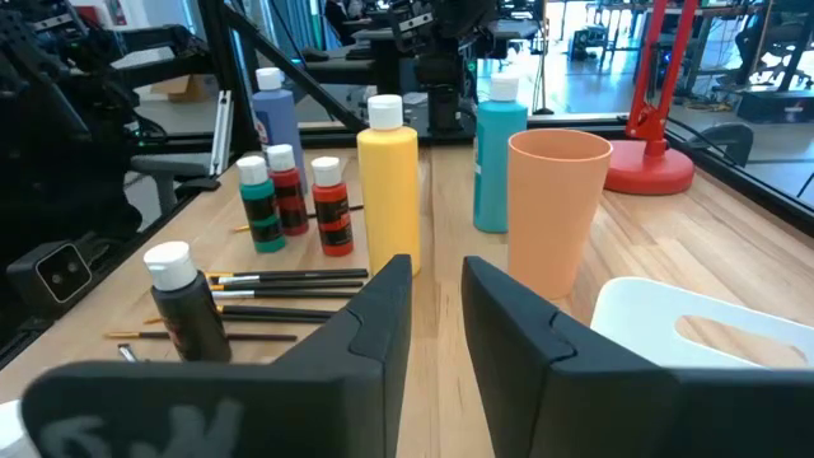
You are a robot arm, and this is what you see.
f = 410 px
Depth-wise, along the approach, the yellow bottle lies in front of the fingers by 23.1 centimetres.
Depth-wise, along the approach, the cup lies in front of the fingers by 19.7 centimetres.
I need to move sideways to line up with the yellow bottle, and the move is 2.4 centimetres left.
